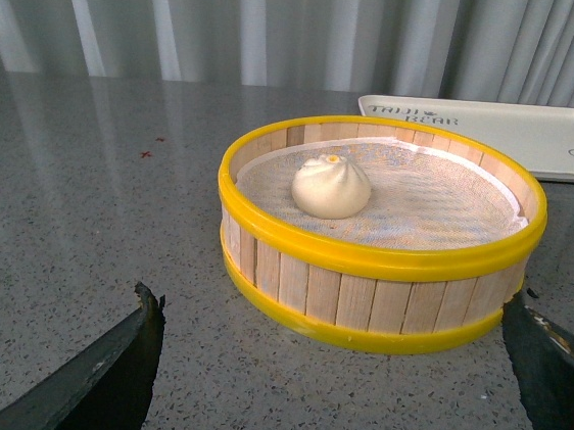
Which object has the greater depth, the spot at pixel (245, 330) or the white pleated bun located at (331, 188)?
The white pleated bun located at (331, 188) is further.
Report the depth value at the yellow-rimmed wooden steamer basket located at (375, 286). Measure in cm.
I'd say 20.1 centimeters.
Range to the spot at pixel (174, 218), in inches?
I'd estimate 13.3 inches.
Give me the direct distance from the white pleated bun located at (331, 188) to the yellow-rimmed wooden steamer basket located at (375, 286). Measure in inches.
Approximately 3.8 inches.
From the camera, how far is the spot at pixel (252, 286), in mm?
246 millimeters from the camera.
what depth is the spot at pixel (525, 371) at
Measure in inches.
It's roughly 3.5 inches from the lens.
